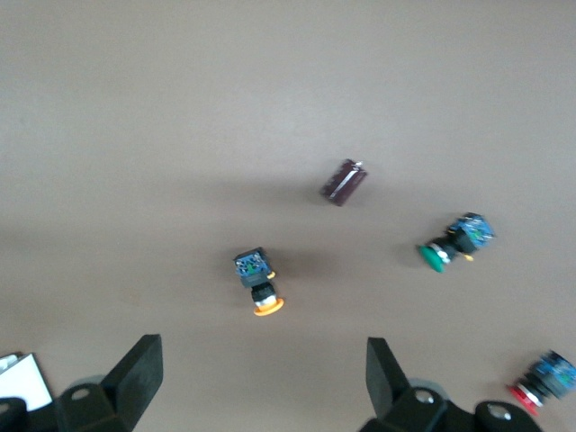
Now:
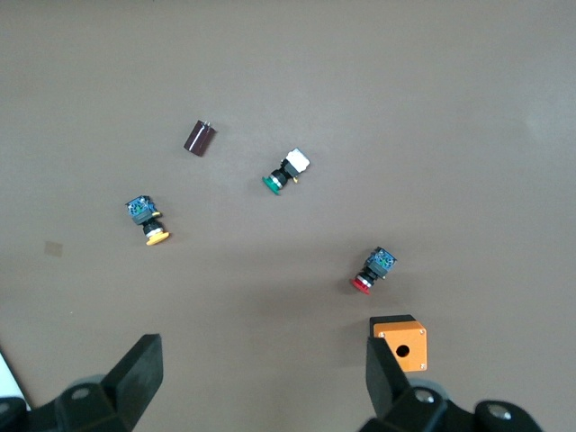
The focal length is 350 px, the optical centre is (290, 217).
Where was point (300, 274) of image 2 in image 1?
[441, 369]
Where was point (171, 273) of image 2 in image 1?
[276, 345]
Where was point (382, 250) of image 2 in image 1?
[562, 360]
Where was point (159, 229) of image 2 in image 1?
[273, 297]
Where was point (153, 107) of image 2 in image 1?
[284, 131]
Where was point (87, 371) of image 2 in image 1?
out of view
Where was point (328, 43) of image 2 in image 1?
[548, 69]
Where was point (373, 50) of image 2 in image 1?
out of view
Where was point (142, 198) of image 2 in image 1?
[256, 253]
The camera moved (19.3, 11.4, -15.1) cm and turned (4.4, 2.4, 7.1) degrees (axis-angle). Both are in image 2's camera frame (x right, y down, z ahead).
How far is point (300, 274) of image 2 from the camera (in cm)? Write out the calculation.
Match in image 1: (441, 369)
Lens distortion: small
Without the rotation = (441, 369) rotated by (-4.4, -2.4, -7.1) degrees = (448, 379)
Disparity in x = 448 - 300 = 148 px
Pixels from centre = 448 - 290 = 158 px
Depth = (focal length * move right - pixels from centre * move ahead) / disparity = (350 * 19.3 - 158 * (-15.1)) / 148 = (6755 - (-2385.8)) / 148 = 9140.8 / 148 = 61.8 cm
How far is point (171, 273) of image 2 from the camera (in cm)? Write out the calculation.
Match in image 1: (276, 345)
Lens distortion: small
Without the rotation = (276, 345) rotated by (-4.4, -2.4, -7.1) degrees = (279, 378)
Disparity in x = 279 - 171 = 108 px
Pixels from centre = 279 - 290 = -11 px
Depth = (focal length * move right - pixels from centre * move ahead) / disparity = (350 * 19.3 - (-11) * (-15.1)) / 108 = (6755 - 166.1) / 108 = 6588.9 / 108 = 61.0 cm
